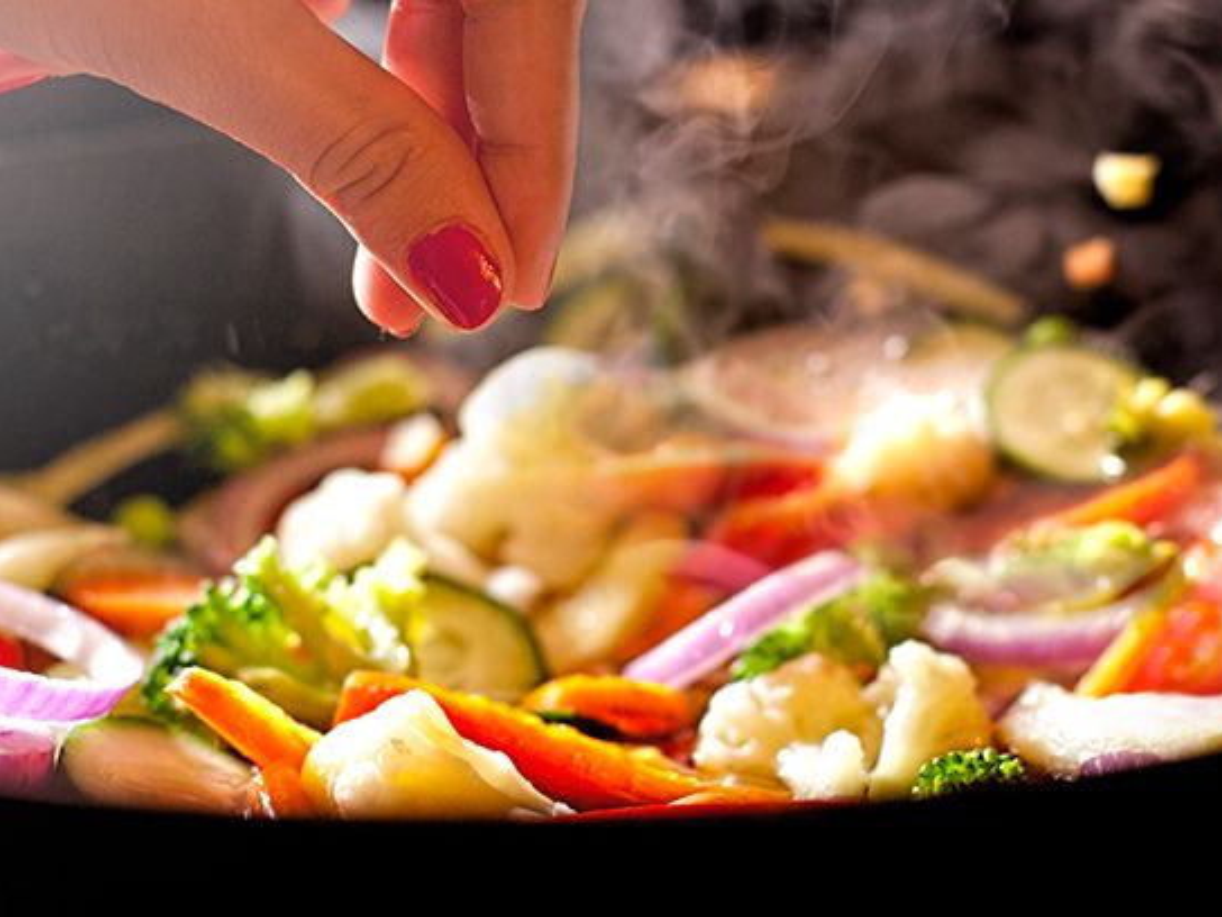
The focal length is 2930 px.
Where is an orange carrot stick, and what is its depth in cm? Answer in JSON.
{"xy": [540, 747], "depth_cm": 31.1}
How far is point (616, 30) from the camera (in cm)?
47.6
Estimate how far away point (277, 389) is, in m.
0.437
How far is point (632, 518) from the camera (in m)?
0.394
